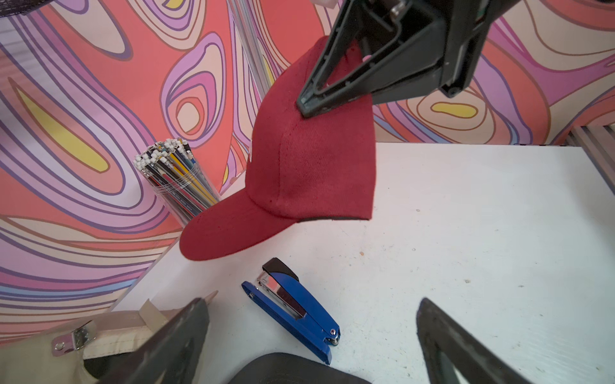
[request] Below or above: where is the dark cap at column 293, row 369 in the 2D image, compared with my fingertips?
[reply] Below.
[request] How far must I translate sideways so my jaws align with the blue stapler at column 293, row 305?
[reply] Left by 2.0 cm.
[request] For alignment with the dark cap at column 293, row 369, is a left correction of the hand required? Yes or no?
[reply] Yes.
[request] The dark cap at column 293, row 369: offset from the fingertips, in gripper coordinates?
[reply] Left by 1.7 cm, down by 19.0 cm, forward by 6.7 cm.
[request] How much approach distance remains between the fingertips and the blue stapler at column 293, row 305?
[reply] Around 12.4 cm.
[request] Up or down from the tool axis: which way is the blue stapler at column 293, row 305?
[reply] Down.
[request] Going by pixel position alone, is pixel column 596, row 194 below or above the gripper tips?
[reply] Above.
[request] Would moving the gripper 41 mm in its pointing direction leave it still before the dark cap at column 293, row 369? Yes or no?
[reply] Yes.
